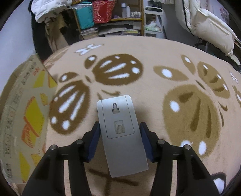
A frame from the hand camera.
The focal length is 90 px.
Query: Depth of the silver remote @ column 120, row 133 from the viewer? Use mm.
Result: 108 millimetres
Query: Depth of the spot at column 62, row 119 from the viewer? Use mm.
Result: 153 millimetres
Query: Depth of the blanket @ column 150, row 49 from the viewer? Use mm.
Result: 251 millimetres
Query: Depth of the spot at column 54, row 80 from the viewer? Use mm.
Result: 190 millimetres
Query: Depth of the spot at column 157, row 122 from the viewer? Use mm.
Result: 138 millimetres
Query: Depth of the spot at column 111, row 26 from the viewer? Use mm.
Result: 780 millimetres
